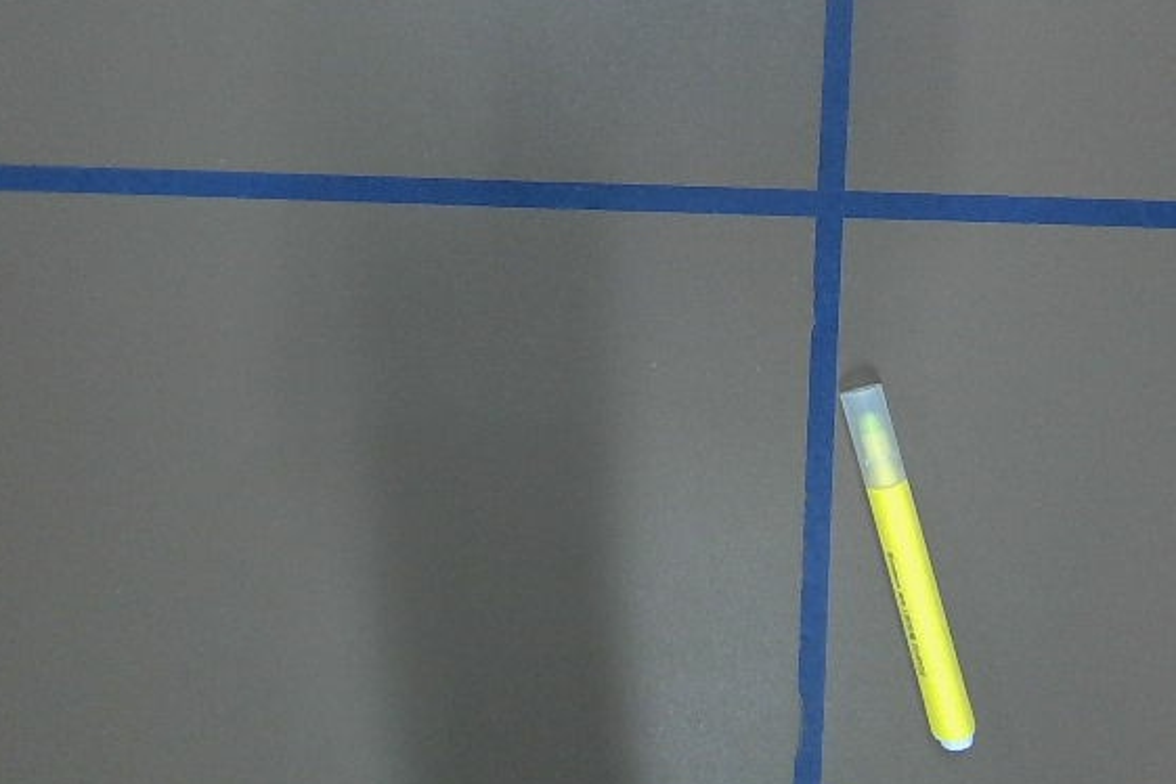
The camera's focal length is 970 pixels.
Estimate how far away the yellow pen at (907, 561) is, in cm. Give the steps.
True span: about 13.7 cm
Opposite edges: (859, 386), (959, 749)
Span in pixels = sqrt((959 - 859)^2 + (749 - 386)^2) = 377 px
Depth = focal length * true span / span in pixels = 970 * 13.7 / 377 = 35.2 cm
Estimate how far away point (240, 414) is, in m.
0.372
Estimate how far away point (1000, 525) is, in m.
0.361
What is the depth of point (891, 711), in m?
0.364
